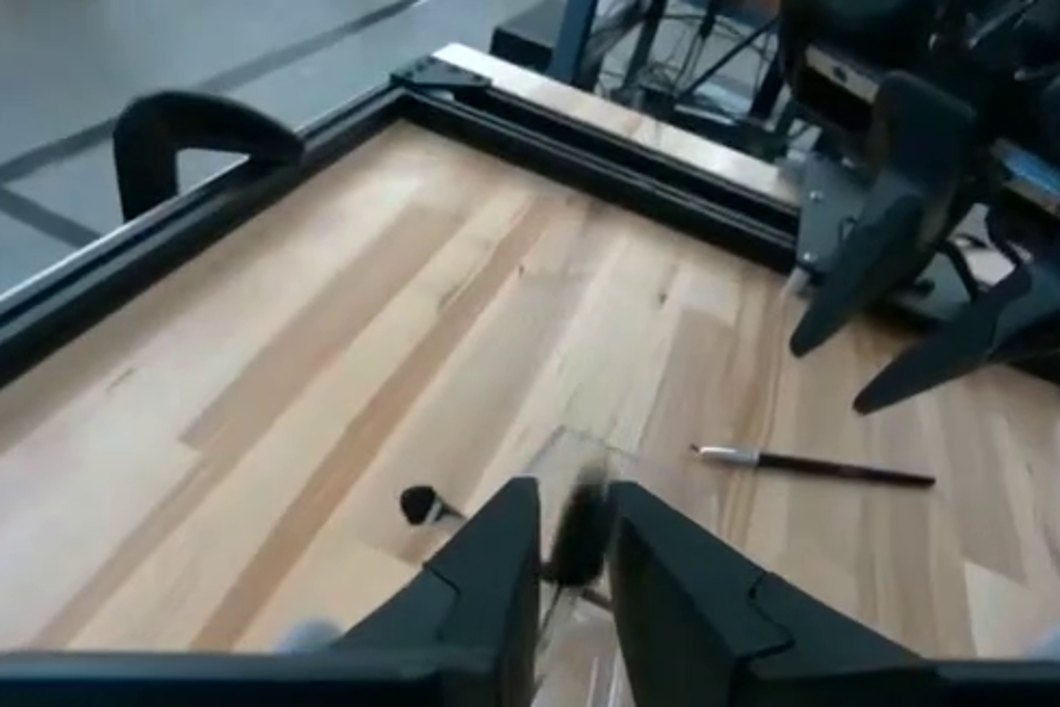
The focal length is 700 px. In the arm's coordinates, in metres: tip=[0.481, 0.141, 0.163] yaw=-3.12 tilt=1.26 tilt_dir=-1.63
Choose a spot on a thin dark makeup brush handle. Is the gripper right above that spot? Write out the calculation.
Thin dark makeup brush handle: pixel (769, 461)
Where the gripper would land: below the image
Error right in the image ≈ 0.146 m
Error up in the image ≈ 0.178 m
Image right, in the arm's axes = (cos(yaw), sin(yaw)) = (cos(-3.12), sin(-3.12)) = (-1.000, -0.022)
Image up, in the arm's axes = (-sin(yaw), cos(yaw)) = (0.022, -1.000)
Move = error right × image right + error up × image up = 0.146 × (-1.000, -0.022) + 0.178 × (0.022, -1.000) = (-0.142, -0.181) m
Target = tip + move = (0.481, 0.141) + (-0.142, -0.181) = (0.339, -0.040) m
Length of the move = √((-0.142)² + (-0.181)²) = 0.230 m
Lined up (within 0.02 m)? 0.230 ≥ 0.02, so no
